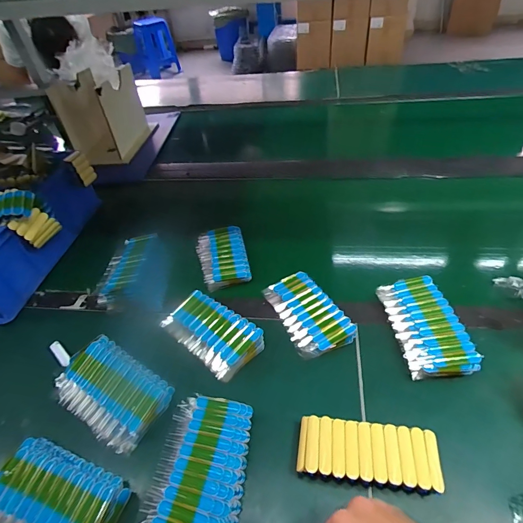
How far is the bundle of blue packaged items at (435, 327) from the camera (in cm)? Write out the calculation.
Opposite edges: (409, 278), (451, 376)
True size ≈ 16.5 cm
Size in pixels = √((451 - 409)² + (376 - 278)²) = 107 px
Focal length ≈ 340 px
Depth = focal length · true size / size in pixels = 340 · 16.5 / 107 = 52.4 cm
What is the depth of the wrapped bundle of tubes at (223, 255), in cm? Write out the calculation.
Opposite edges: (215, 229), (229, 286)
True size ≈ 11.9 cm
Size in pixels = √((229 - 215)² + (286 - 229)²) = 59 px
Depth = focal length · true size / size in pixels = 340 · 11.9 / 59 = 68.6 cm
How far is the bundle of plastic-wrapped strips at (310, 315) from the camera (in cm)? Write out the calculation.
Opposite edges: (290, 275), (334, 349)
True size ≈ 14.3 cm
Size in pixels = √((334 - 290)² + (349 - 275)²) = 86 px
Depth = focal length · true size / size in pixels = 340 · 14.3 / 86 = 56.5 cm
